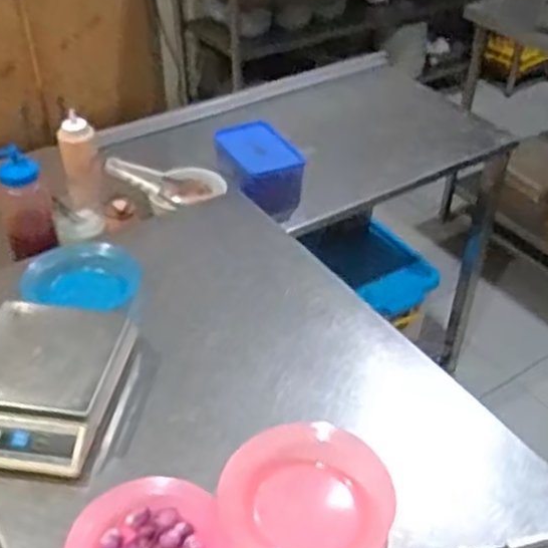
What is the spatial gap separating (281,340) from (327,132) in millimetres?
748

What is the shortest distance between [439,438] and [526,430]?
3.833 feet

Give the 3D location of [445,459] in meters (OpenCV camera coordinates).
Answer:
(0.211, 0.228, 0.874)

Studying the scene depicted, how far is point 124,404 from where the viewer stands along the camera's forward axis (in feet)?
3.08

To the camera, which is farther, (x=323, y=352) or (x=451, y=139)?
(x=451, y=139)

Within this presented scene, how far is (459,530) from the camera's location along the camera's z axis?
781 mm

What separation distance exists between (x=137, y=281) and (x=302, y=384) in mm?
313

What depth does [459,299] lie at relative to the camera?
188.5 centimetres

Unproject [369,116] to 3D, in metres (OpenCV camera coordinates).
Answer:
(0.218, -0.356, 1.656)

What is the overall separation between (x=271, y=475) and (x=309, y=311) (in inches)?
12.76

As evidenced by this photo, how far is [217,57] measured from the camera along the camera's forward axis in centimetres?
283.0

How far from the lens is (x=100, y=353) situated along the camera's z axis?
2.990ft

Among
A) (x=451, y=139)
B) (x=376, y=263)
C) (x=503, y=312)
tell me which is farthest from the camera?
(x=503, y=312)

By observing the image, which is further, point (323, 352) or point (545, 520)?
point (323, 352)

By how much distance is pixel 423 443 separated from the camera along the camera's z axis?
890mm

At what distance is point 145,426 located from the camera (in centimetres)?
91.1

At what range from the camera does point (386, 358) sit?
1007mm

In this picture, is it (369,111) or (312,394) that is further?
(369,111)

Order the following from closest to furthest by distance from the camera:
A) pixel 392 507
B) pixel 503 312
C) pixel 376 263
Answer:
pixel 392 507
pixel 376 263
pixel 503 312

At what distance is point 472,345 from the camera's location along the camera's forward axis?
84.04 inches

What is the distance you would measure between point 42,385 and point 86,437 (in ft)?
0.27

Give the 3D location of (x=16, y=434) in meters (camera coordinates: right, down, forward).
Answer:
(-0.299, 0.187, 0.846)

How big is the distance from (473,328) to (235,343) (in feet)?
4.33
